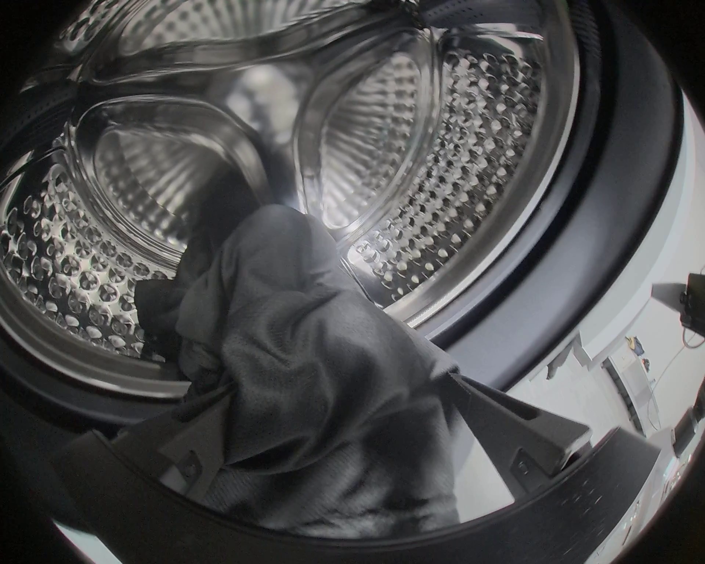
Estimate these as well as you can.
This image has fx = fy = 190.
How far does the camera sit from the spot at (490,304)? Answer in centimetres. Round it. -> about 12 centimetres
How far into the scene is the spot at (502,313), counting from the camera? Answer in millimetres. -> about 108 millimetres
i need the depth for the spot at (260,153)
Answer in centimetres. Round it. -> about 18 centimetres
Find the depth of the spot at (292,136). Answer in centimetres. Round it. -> about 18 centimetres
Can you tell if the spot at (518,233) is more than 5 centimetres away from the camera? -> yes
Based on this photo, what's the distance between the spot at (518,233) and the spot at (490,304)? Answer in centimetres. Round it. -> about 6 centimetres
